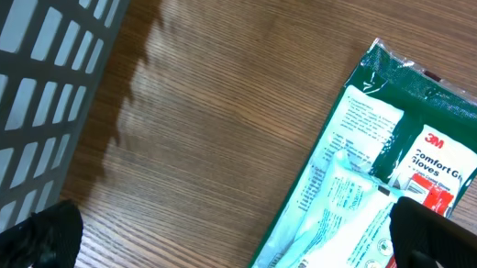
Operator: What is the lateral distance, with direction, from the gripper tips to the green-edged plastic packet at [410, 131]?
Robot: Taken left-right from the claw, the green-edged plastic packet at [410, 131] is located 14.9 cm to the right.
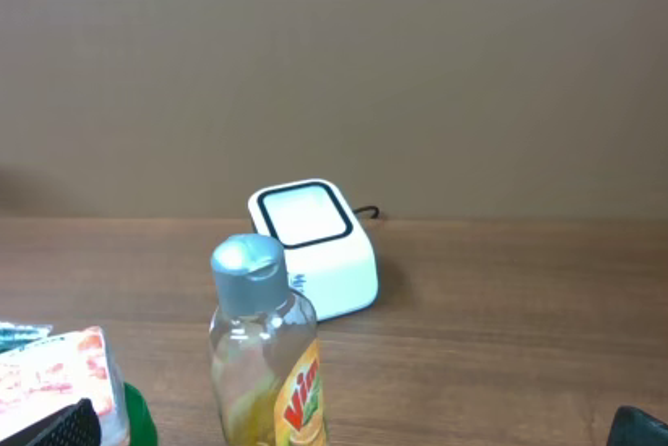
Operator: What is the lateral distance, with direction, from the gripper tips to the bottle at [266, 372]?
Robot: Taken left-right from the claw, the bottle at [266, 372] is located 3.8 cm to the left.
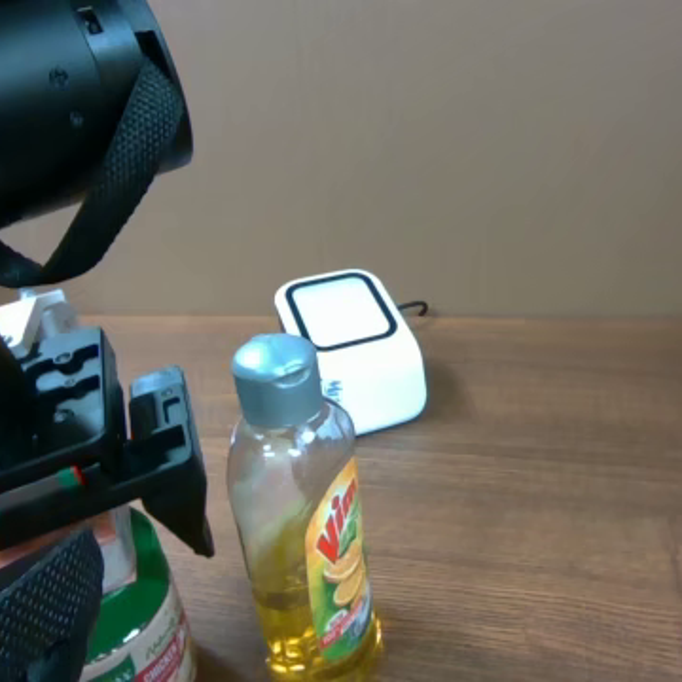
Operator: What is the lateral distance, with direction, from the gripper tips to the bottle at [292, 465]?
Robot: Taken left-right from the claw, the bottle at [292, 465] is located 3.9 cm to the left.
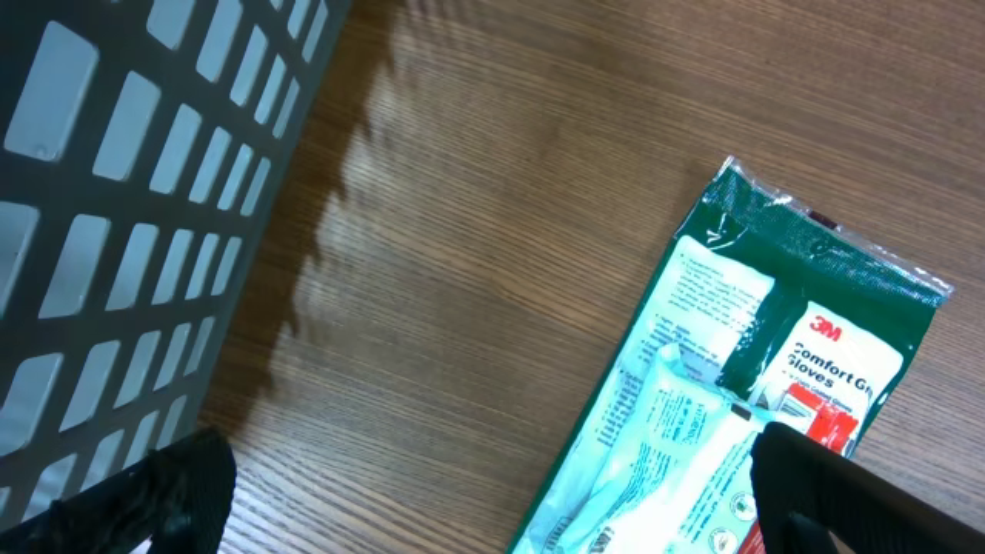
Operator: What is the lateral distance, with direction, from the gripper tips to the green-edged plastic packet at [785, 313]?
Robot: Taken left-right from the claw, the green-edged plastic packet at [785, 313] is located 14.9 cm to the right.
